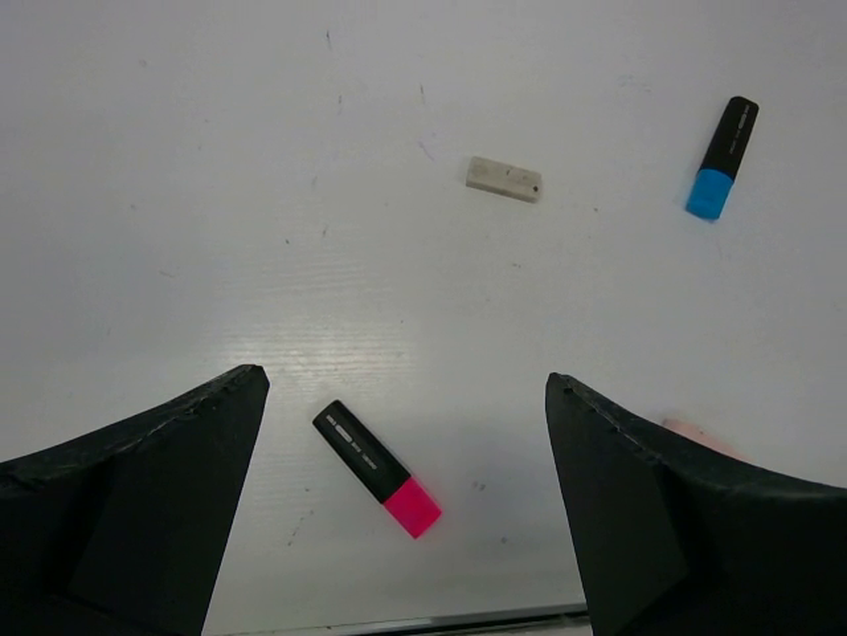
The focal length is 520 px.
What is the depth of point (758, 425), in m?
0.377
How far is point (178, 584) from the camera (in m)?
0.101
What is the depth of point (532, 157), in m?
0.399
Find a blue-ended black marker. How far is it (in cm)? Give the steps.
Location: (721, 162)
Edges: (707, 152), (738, 164)
Size in pixels = sqrt((738 - 707)^2 + (164 - 152)^2) = 33 px
Actual size: about 2.4 cm
Distance from the camera = focal length * actual size / size in pixels = 520 * 2.4 / 33 = 37.8 cm
